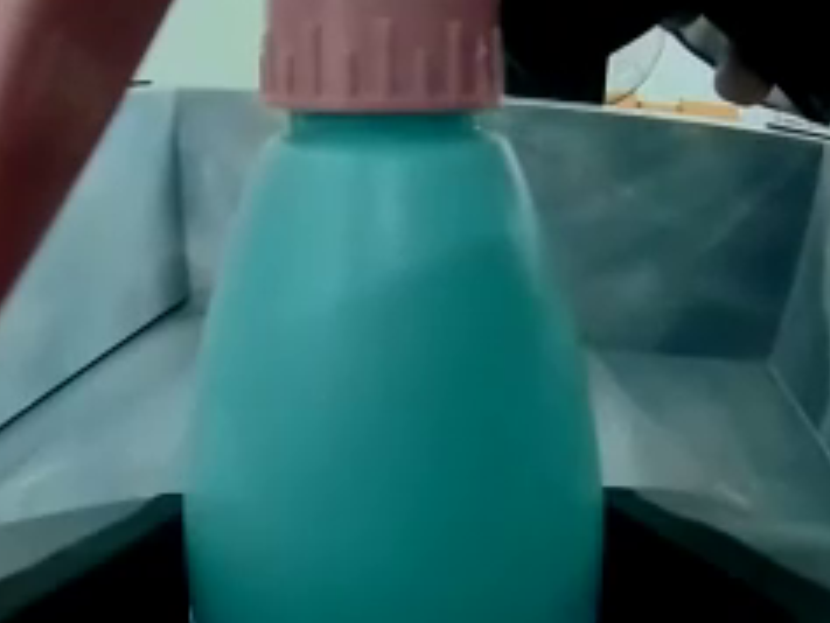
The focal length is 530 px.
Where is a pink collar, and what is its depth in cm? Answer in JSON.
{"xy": [383, 36], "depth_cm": 5.7}
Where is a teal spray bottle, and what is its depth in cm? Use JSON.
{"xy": [393, 505], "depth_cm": 5.6}
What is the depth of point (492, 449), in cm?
5.8
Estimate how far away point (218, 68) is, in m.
0.901
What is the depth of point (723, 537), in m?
0.056
